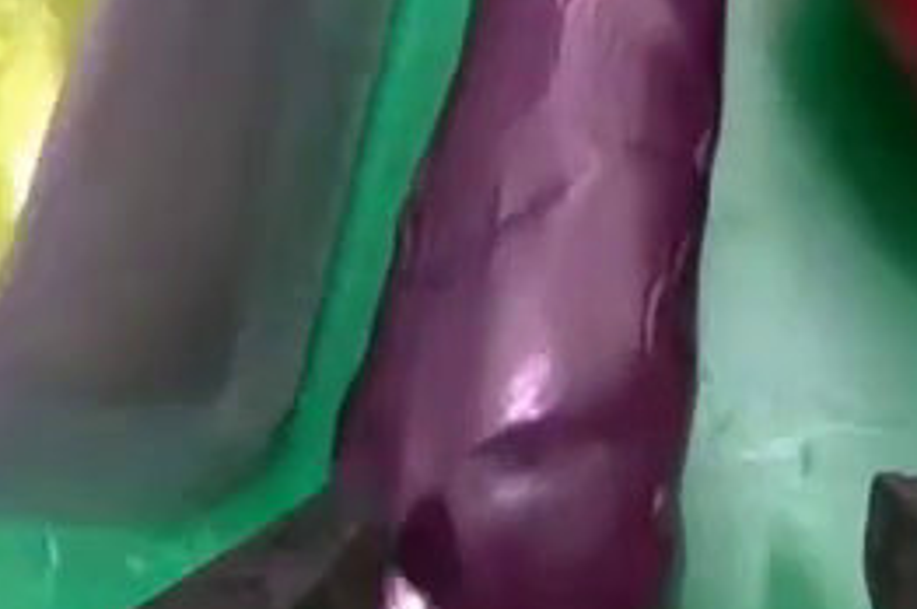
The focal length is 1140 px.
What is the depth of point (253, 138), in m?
0.124
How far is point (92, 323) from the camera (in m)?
0.095
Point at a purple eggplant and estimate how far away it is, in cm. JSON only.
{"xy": [554, 313], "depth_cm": 11.7}
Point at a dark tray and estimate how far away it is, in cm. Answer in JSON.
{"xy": [155, 208], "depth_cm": 10.1}
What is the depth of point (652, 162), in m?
0.126
